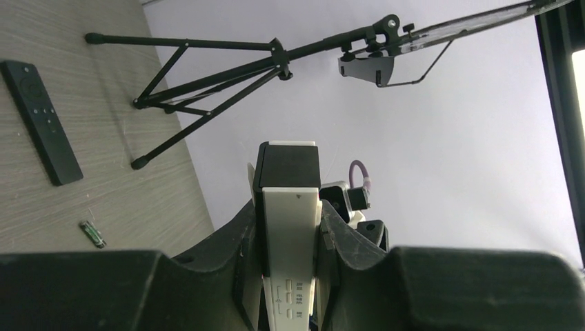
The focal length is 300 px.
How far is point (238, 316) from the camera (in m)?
0.073
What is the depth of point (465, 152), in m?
0.782
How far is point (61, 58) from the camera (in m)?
0.423
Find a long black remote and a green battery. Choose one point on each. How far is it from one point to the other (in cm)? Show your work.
Long black remote: at (41, 121), depth ≈ 35.0 cm
Green battery: at (92, 234), depth ≈ 39.1 cm
Gap across the image ≈ 14.7 cm
Depth gap = 39.1 − 35.0 = 4.1 cm
Distance = √(gap across the image² + depth gap²) = √(14.7² + 4.1²) = 15.3 cm
